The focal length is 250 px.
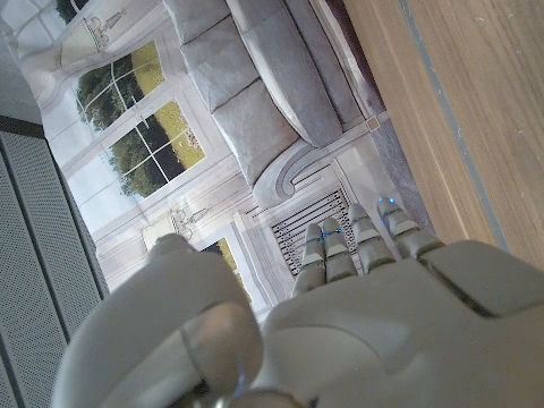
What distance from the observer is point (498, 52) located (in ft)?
0.56

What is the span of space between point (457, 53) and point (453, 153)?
0.12 metres

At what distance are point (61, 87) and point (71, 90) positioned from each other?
0.04m

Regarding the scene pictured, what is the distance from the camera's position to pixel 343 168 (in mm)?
571

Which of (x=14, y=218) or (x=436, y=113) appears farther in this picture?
(x=14, y=218)

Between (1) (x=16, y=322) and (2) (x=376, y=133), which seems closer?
(2) (x=376, y=133)

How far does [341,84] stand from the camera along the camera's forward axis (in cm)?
57.0

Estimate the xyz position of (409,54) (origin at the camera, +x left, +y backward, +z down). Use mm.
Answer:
(-187, -325, -185)

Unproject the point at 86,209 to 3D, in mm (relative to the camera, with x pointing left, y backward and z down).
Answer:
(515, -782, 15)

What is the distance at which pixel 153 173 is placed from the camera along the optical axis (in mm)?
724

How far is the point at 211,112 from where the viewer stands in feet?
2.15

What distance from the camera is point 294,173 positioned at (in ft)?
1.98

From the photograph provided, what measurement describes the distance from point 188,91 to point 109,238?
447mm

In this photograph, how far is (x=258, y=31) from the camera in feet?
2.01

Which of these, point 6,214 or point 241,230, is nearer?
point 241,230

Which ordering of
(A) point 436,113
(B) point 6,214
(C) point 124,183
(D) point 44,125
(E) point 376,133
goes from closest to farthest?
(A) point 436,113
(E) point 376,133
(C) point 124,183
(D) point 44,125
(B) point 6,214

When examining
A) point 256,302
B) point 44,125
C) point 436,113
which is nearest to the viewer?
point 436,113

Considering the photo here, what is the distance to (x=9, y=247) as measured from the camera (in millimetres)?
1256

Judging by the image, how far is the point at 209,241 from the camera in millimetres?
678

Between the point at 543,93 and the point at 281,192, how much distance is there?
493 millimetres

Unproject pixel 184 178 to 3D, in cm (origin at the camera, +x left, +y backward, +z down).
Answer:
(22.7, -70.3, -6.1)

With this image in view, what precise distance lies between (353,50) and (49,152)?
182.6 centimetres

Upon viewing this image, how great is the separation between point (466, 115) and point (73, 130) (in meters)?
0.94
